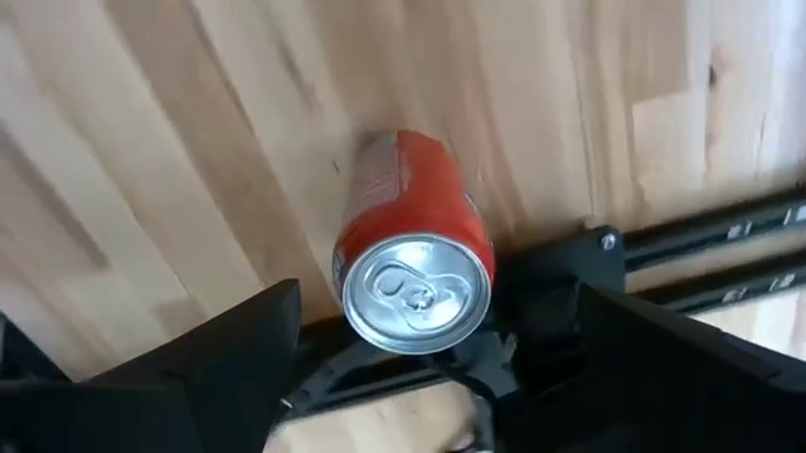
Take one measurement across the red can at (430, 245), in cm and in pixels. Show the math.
Physical size ≈ 5.8 cm
Edges: (341, 233), (494, 255)
Size in the image = √((494 - 341)² + (255 - 233)²) = 155 px
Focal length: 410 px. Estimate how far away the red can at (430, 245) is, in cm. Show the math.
Depth = focal length · physical size / size in the image = 410 · 5.8 / 155 = 15.3 cm
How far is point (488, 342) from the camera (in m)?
0.27
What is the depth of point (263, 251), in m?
0.28
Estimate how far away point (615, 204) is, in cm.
27.4
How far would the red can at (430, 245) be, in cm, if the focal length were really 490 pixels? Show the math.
Depth = focal length · physical size / size in the image = 490 · 5.8 / 155 = 18.3 cm
